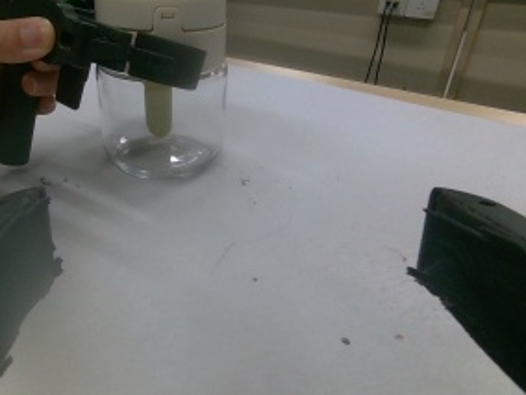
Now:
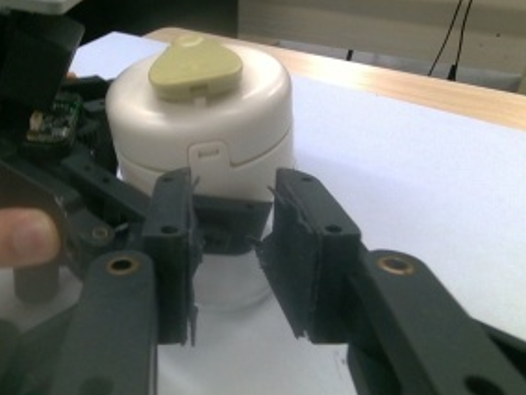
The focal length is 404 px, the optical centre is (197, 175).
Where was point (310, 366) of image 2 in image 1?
[233, 205]
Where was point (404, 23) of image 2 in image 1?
[330, 72]
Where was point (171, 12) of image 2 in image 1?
hidden
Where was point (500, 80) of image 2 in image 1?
hidden
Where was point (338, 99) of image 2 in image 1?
[266, 77]
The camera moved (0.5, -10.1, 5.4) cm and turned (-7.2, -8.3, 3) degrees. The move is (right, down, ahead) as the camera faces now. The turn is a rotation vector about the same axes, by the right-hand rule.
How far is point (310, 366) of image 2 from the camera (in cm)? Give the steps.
Match in image 1: (233, 205)
Lens distortion: small
Corrected for the turn = (233, 205) rotated by (7.2, 8.3, -3) degrees = (293, 151)
Parallax in y = 151 - 366 = -215 px
Pixels from centre = 151 - 175 = -24 px
Depth = (focal length × move down - pixels from centre × move ahead) / parallax = (404 × (-10.1) - (-24) × 5.4) / (-215) = (-4080.4 - (-129.6)) / (-215) = -3950.8 / (-215) = 18.4 cm
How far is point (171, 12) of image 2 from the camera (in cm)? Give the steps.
Match in image 1: hidden, so can't triangulate
Estimated depth ≈ 124.5 cm
